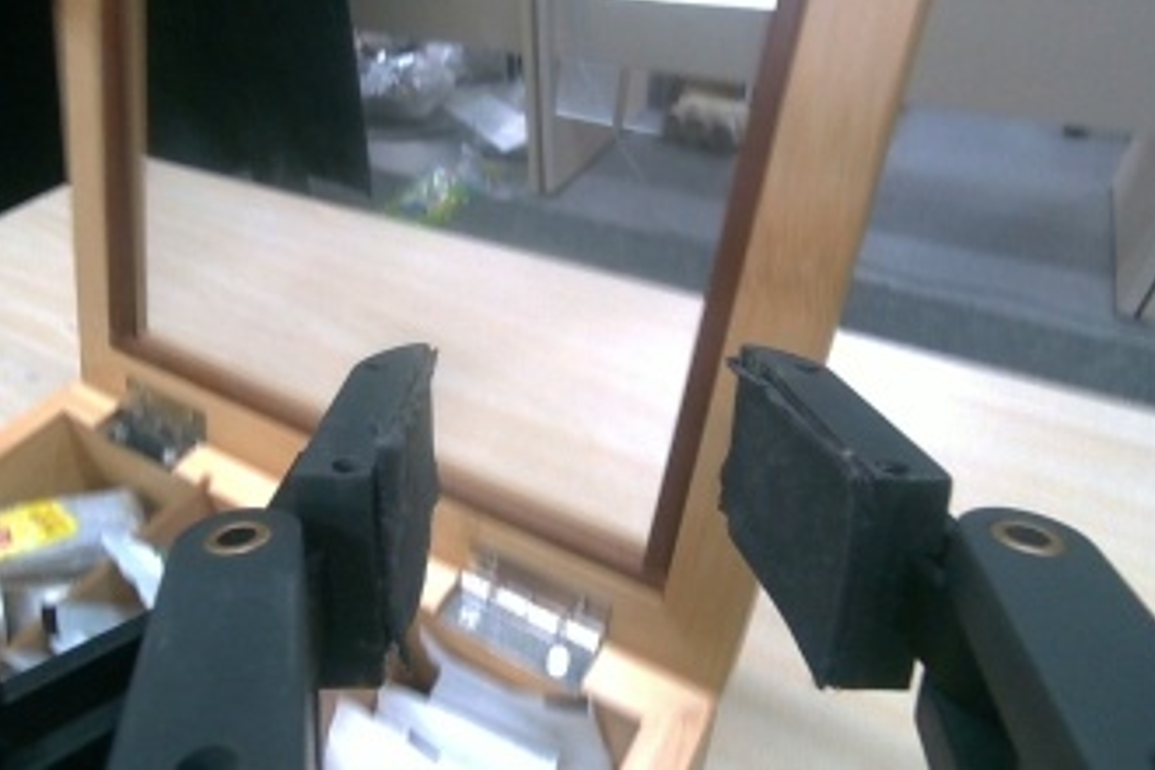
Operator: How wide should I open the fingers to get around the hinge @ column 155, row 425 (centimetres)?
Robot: 1.7 centimeters
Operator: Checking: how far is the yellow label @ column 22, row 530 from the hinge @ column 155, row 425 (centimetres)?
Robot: My estimate is 4.5 centimeters.
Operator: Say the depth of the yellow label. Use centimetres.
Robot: Somewhere near 21.7 centimeters.
